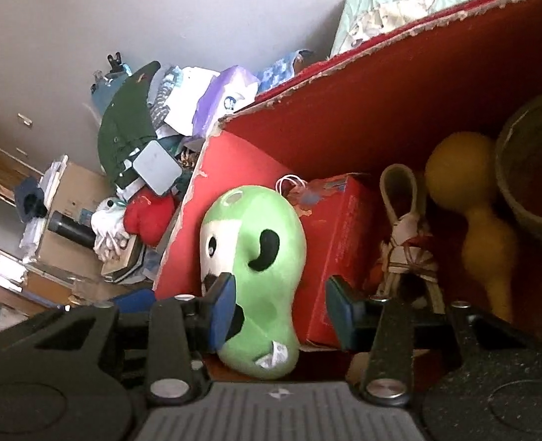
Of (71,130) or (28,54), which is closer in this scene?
(28,54)

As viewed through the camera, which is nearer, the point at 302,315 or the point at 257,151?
the point at 302,315

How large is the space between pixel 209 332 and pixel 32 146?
193.8 centimetres

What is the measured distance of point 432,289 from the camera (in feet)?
0.57

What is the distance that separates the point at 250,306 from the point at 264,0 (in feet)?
1.81

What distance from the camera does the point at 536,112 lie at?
139mm

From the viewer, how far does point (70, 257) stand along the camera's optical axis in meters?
0.98

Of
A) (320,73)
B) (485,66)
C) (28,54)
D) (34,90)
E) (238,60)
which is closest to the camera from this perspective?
(485,66)

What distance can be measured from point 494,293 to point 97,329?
0.523 feet

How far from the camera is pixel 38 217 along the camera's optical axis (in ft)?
3.10

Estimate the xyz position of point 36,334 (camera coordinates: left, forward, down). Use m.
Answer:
(0.052, 0.068, 0.027)

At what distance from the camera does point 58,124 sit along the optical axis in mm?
1241

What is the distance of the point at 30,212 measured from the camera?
3.047 feet

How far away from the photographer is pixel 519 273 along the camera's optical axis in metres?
0.15

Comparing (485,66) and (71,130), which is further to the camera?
(71,130)

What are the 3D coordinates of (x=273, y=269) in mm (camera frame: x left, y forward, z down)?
(-1, 203, 27)

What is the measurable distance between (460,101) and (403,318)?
0.14m

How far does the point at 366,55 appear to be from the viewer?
171 mm

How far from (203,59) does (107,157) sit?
29.4 centimetres

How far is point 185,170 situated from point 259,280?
41.5cm

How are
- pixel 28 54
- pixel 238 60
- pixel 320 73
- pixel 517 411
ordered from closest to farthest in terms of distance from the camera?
pixel 517 411, pixel 320 73, pixel 238 60, pixel 28 54

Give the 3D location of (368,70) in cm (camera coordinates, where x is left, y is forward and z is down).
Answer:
(-5.2, 18.1, -8.0)

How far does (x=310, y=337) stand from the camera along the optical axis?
8.34 inches
